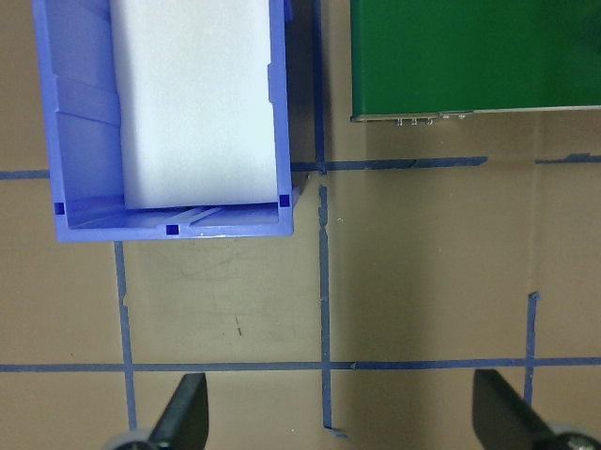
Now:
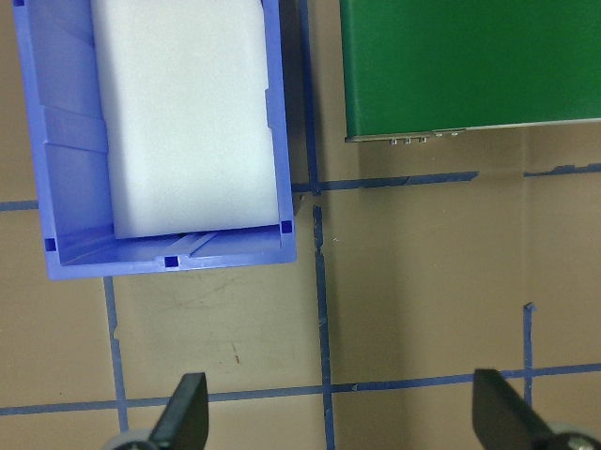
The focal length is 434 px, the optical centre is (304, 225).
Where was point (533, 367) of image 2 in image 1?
[536, 356]
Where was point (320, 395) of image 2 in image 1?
[319, 371]
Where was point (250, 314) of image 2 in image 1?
[253, 289]
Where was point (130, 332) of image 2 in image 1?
[138, 300]
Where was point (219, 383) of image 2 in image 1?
[221, 354]
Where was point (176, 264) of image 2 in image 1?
[176, 232]
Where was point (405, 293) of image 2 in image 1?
[407, 276]
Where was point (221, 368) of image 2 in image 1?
[223, 339]
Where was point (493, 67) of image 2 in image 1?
[504, 49]
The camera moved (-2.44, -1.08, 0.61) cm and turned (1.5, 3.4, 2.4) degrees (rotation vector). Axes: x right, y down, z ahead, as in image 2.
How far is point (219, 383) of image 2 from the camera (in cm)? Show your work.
Match in image 1: (221, 354)
Lens distortion: small
Corrected for the turn = (221, 354) rotated by (-1.5, -3.4, -2.4) degrees = (199, 372)
Parallax in x = 199 - 219 = -20 px
Pixels from centre = 199 - 304 = -105 px
Depth = (focal length * move right - pixels from centre * move ahead) / parallax = (434 * (-2.44) - (-105) * 0.61) / (-20) = (-1058.96 - (-64.05)) / (-20) = -994.91 / (-20) = 49.7 cm
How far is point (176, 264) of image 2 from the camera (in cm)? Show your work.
Match in image 1: (176, 232)
Lens distortion: small
Corrected for the turn = (176, 232) rotated by (-1.5, -3.4, -2.4) degrees = (148, 250)
Parallax in x = 148 - 176 = -28 px
Pixels from centre = 148 - 304 = -156 px
Depth = (focal length * move right - pixels from centre * move ahead) / parallax = (434 * (-2.44) - (-156) * 0.61) / (-28) = (-1058.96 - (-95.16)) / (-28) = -963.8 / (-28) = 34.4 cm
